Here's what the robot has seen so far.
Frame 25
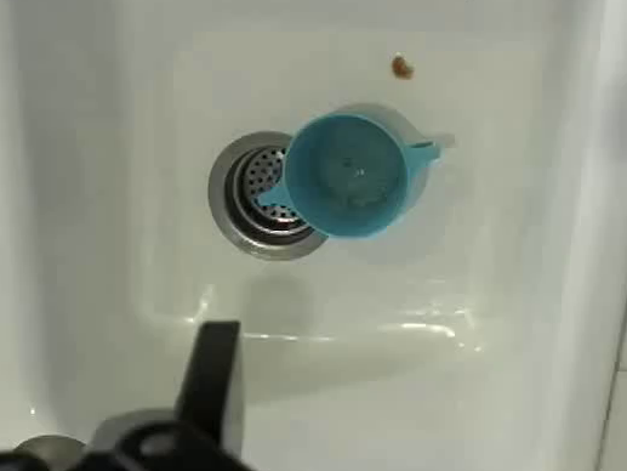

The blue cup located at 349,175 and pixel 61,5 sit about 24.5cm from each other.
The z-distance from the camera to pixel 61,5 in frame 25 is 61.3cm.
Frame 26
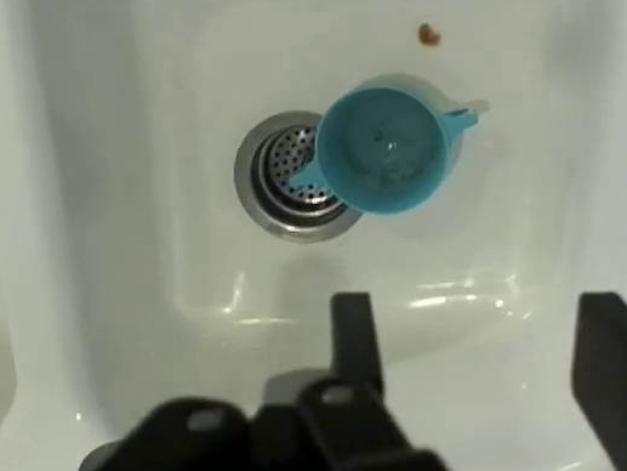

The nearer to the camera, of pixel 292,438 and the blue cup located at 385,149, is pixel 292,438.
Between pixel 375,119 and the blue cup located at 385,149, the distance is 2.5cm.
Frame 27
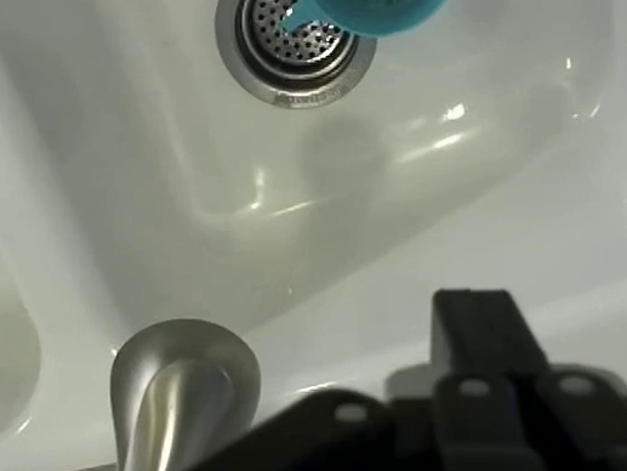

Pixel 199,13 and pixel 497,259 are 26.4cm apart.
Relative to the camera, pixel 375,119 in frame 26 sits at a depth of 66.3cm.
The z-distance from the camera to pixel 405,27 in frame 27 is 55.2cm.
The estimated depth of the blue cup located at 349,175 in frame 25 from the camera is 69.5cm.
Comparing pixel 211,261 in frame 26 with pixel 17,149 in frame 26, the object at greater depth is pixel 211,261 in frame 26.
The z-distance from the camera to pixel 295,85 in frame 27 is 63.5cm.
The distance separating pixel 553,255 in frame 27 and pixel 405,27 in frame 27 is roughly 16.7cm.
